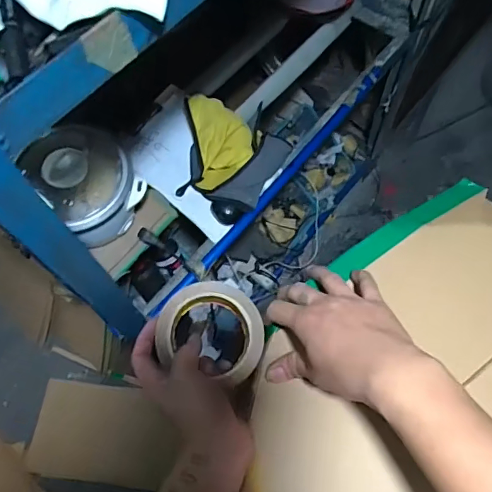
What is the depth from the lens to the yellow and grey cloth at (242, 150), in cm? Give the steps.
Edges: (184, 100), (284, 161)
True span across the line of sight ≈ 24.0 cm
Apparent span = √((284 - 184)² + (161 - 100)²) = 117 px
Focal length ≈ 460 px
Depth = focal length × true span / apparent span = 460 × 24.0 / 117 = 94.4 cm
